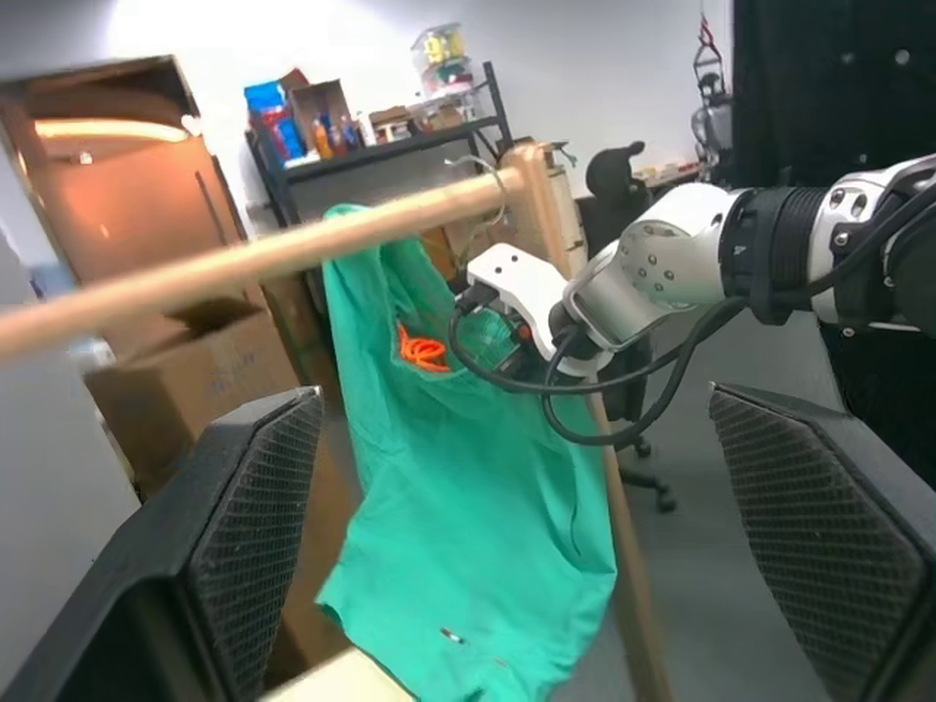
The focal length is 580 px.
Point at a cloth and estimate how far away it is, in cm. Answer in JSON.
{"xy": [473, 578], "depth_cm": 46.0}
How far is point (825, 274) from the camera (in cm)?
24.9
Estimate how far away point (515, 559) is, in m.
0.468
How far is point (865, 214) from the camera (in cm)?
23.4
